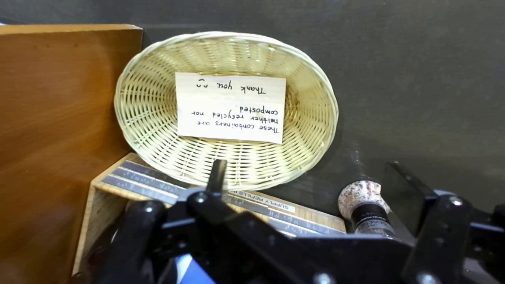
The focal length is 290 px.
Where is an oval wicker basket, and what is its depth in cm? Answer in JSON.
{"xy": [214, 53], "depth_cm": 29.5}
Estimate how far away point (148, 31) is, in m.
0.34
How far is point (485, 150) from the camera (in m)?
0.32
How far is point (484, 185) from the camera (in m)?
0.33
